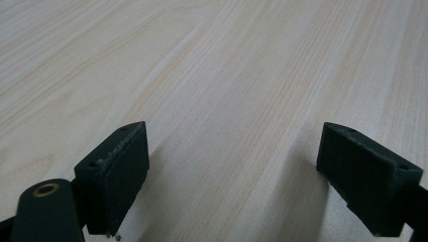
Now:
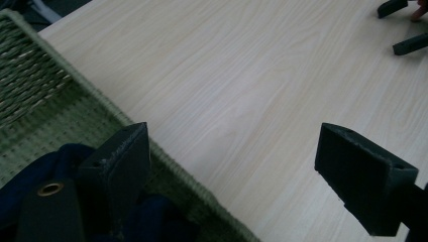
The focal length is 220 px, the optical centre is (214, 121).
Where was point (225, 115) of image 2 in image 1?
[41, 114]
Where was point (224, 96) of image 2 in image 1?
[51, 70]
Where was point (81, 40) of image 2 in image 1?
out of view
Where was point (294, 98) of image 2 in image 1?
[215, 58]
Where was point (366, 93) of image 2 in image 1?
[369, 33]
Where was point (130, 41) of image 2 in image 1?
out of view
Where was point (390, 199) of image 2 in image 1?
on the gripper
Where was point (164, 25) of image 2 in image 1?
out of view
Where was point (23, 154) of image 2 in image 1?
out of view
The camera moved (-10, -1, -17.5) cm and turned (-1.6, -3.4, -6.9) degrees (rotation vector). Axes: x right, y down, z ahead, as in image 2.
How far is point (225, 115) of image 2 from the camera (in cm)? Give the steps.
Match in image 1: (41, 114)
Lens distortion: small
Without the rotation = (41, 114) rotated by (1.6, 3.4, 6.9) degrees = (63, 89)
Shift in x = 63 − 225 = -162 px
Pixels from centre = 63 − 214 = -151 px
Depth = (focal length × move right − pixels from centre × move ahead) ÷ shift = (220 × (-10) − (-151) × (-17.5)) ÷ (-162) = (-2200 − 2642.5) ÷ (-162) = -4842.5 ÷ (-162) = 29.9 cm
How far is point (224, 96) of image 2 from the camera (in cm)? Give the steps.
Match in image 1: (51, 70)
Lens distortion: small
Without the rotation = (51, 70) rotated by (1.6, 3.4, 6.9) degrees = (76, 48)
Shift in x = 76 − 224 = -148 px
Pixels from centre = 76 − 214 = -138 px
Depth = (focal length × move right − pixels from centre × move ahead) ÷ shift = (220 × (-10) − (-138) × (-17.5)) ÷ (-148) = (-2200 − 2415) ÷ (-148) = -4615 ÷ (-148) = 31.2 cm
